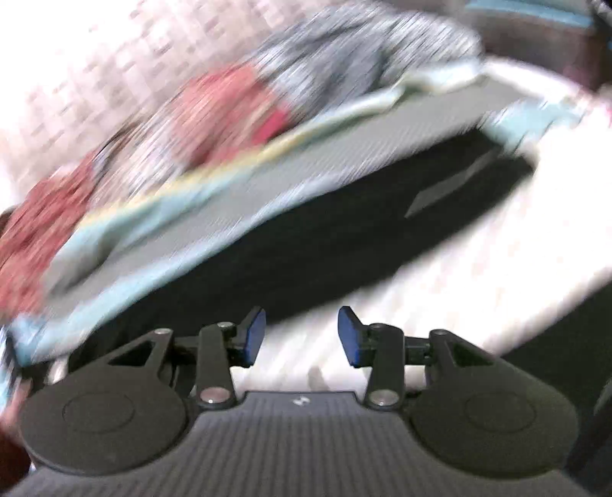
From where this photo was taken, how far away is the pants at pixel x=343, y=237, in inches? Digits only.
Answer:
11.5
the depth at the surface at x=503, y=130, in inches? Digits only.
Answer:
11.9
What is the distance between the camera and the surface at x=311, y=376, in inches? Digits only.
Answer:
8.8
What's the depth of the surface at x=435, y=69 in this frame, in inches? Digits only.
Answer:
18.4
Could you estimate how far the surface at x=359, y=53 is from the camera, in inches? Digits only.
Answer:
21.3
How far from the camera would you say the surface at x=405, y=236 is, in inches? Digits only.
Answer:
10.4
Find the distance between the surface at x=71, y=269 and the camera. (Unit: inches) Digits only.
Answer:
26.6
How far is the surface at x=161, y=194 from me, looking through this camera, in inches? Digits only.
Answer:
22.8
